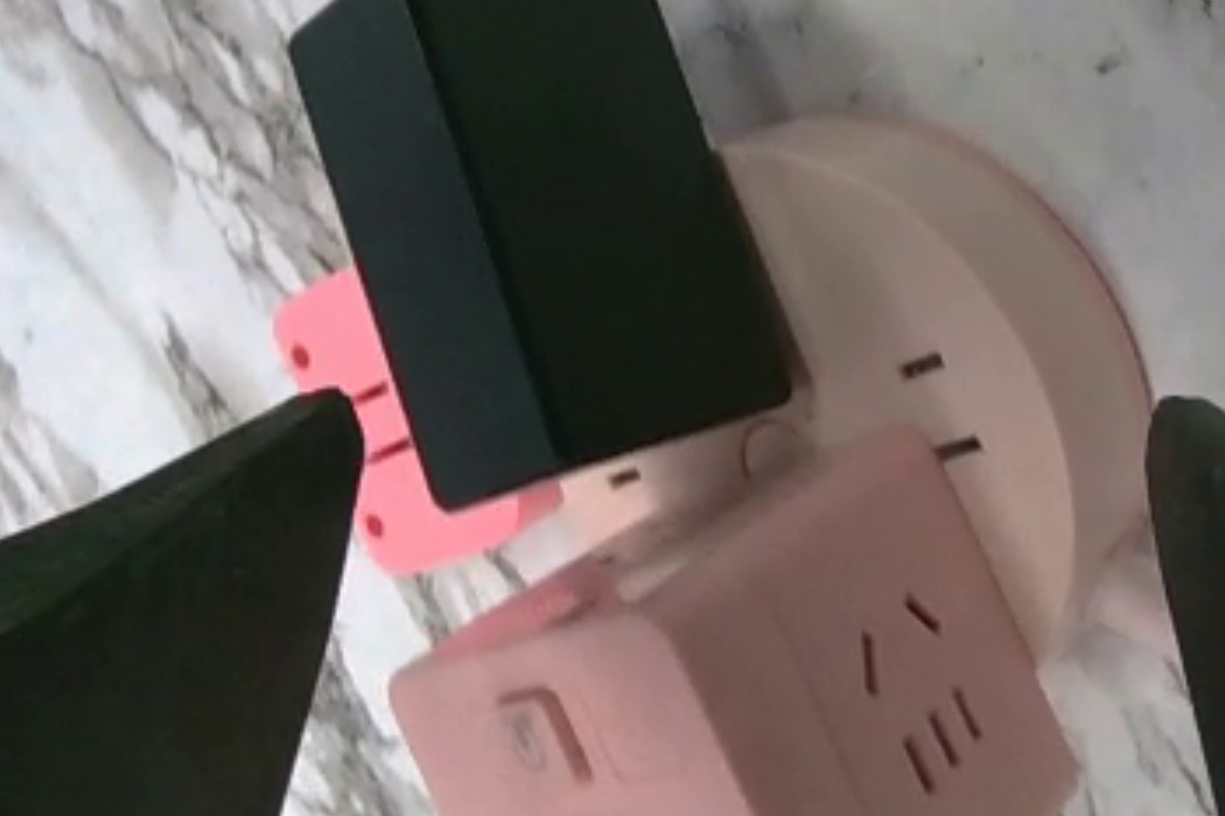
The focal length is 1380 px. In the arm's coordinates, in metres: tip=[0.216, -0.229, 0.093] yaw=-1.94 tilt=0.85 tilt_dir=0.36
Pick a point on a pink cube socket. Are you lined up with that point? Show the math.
Pink cube socket: pixel (736, 747)
Spot straight below the gripper: (977, 318)
Offset right in the picture ≈ 0.003 m
Offset up in the picture ≈ -0.034 m
Picture right, in the arm's axes = (cos(yaw), sin(yaw)) = (cos(-1.94), sin(-1.94)) = (-0.361, -0.933)
Picture up, in the arm's axes = (-sin(yaw), cos(yaw)) = (0.933, -0.361)
Move = offset right × picture right + offset up × picture up = 0.003 × (-0.361, -0.933) + (-0.034) × (0.933, -0.361) = (-0.033, 0.009) m
New position = tip + move = (0.216, -0.229) + (-0.033, 0.009) = (0.183, -0.220) m
Length of the move = √((-0.033)² + 0.009²) = 0.034 m
Lined up (within 0.02 m)? 0.034 ≥ 0.02, so no
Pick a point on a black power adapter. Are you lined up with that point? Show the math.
Black power adapter: pixel (540, 218)
Spot straight below the gripper: (977, 318)
Offset right in the picture ≈ -0.042 m
Offset up in the picture ≈ 0.016 m
Picture right, in the arm's axes = (cos(yaw), sin(yaw)) = (cos(-1.94), sin(-1.94)) = (-0.361, -0.933)
Picture up, in the arm's axes = (-sin(yaw), cos(yaw)) = (0.933, -0.361)
Move = offset right × picture right + offset up × picture up = -0.042 × (-0.361, -0.933) + 0.016 × (0.933, -0.361) = (0.030, 0.033) m
New position = tip + move = (0.216, -0.229) + (0.030, 0.033) = (0.246, -0.196) m
Length of the move = √(0.030² + 0.033²) = 0.045 m
Lined up (within 0.02 m)? 0.045 ≥ 0.02, so no
